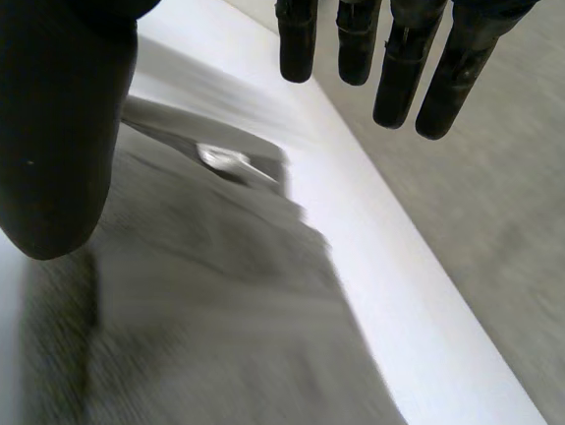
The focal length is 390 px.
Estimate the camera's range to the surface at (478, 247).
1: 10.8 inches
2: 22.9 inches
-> 2: 22.9 inches
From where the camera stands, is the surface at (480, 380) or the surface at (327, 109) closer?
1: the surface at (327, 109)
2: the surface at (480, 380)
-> 2: the surface at (480, 380)
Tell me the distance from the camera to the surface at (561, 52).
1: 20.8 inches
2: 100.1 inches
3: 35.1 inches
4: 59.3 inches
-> 1: 20.8 inches
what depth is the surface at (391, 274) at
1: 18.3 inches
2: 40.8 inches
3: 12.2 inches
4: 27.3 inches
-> 1: 18.3 inches
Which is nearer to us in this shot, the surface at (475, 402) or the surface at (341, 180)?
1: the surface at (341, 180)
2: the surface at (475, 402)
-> 2: the surface at (475, 402)
